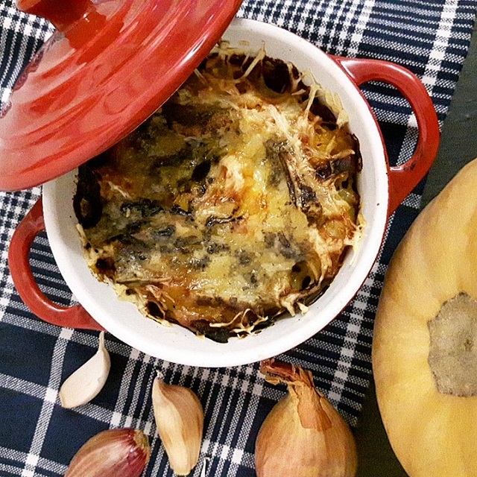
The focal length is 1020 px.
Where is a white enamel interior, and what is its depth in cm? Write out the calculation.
Location: (282, 329)
Edges: (115, 335), (374, 121)
Apparent size = √((374 − 115)² + (335 − 121)²) = 336 px
Actual size ≈ 9.6 cm
Distance from the camera = focal length × actual size ÷ apparent size = 1020 × 9.6 ÷ 336 = 29.1 cm
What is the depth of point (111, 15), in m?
0.256
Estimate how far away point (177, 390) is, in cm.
33.7
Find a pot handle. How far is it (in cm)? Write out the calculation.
Location: (421, 113)
Edges: (381, 59), (419, 180)
Apparent size = √((419 − 381)² + (180 − 59)²) = 127 px
Actual size ≈ 3.6 cm
Distance from the camera = focal length × actual size ÷ apparent size = 1020 × 3.6 ÷ 127 = 28.9 cm
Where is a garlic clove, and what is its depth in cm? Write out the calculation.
Location: (178, 424)
Edges: (158, 376), (188, 473)
Apparent size = √((188 − 158)² + (473 − 376)²) = 102 px
Actual size ≈ 3.3 cm
Distance from the camera = focal length × actual size ÷ apparent size = 1020 × 3.3 ÷ 102 = 33.0 cm
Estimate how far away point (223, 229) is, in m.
0.304
